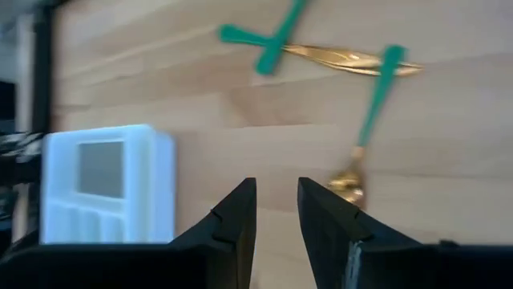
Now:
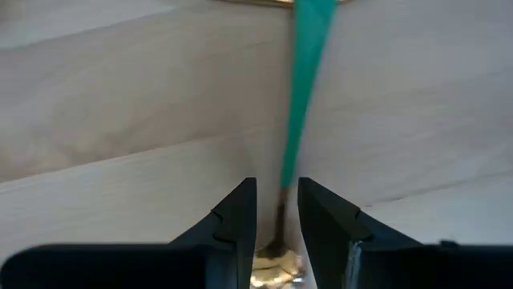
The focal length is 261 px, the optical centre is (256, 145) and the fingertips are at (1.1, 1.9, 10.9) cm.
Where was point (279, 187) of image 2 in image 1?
[357, 146]
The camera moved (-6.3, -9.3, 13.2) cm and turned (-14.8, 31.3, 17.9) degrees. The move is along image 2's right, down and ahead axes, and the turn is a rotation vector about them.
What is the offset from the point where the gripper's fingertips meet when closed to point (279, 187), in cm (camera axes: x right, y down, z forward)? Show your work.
Same point in image 1: (357, 146)
Lens distortion: small
With the camera's turn undone = (357, 146) rotated by (14.8, -31.3, -17.9) degrees = (196, 69)
Shift in y = 69 − 187 = -118 px
Pixels from centre = 69 − 145 = -76 px
Depth = (focal length × move down − pixels from centre × move ahead) / shift = (261 × (-9.3) − (-76) × 13.2) / (-118) = (-2427.3 − (-1003.2)) / (-118) = -1424.1 / (-118) = 12.1 cm
Right of the camera = (x − centre x) × depth / focal length = (279 − 256) × 12.1 / 261 = 1.1 cm
Down from the camera = (y − centre y) × depth / focal length = (187 − 145) × 12.1 / 261 = 1.9 cm
Offset = (right, down, depth) − fingertips = (1.1, 1.9, 12.1) − (1.1, 1.9, 10.9) = (0.0, 0.0, 1.2) cm
Between the fingers? maybe
